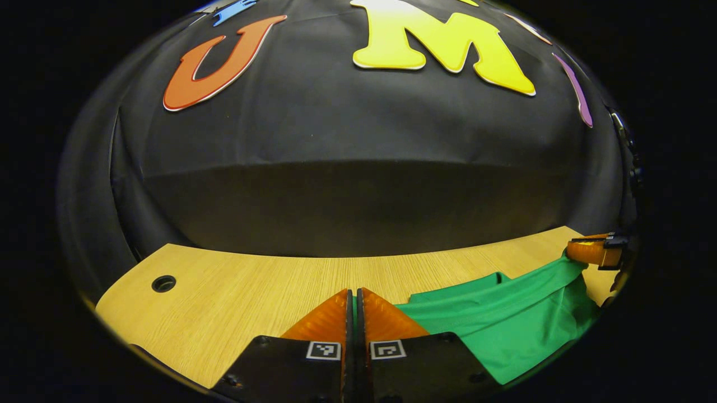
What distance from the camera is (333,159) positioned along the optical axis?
0.757ft
